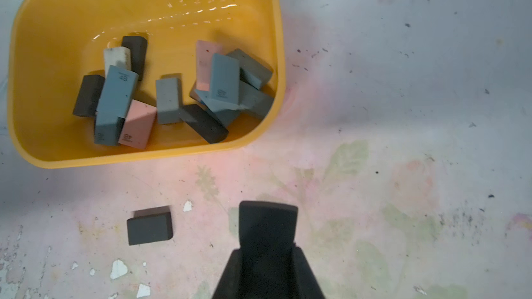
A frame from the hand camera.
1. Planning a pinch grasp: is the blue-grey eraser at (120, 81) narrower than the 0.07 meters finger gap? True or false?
True.
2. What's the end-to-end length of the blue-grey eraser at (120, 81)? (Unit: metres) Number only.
0.046
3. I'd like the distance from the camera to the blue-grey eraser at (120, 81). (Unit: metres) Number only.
0.216
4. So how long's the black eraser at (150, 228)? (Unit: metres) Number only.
0.048
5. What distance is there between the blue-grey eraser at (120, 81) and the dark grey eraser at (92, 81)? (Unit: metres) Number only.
0.049
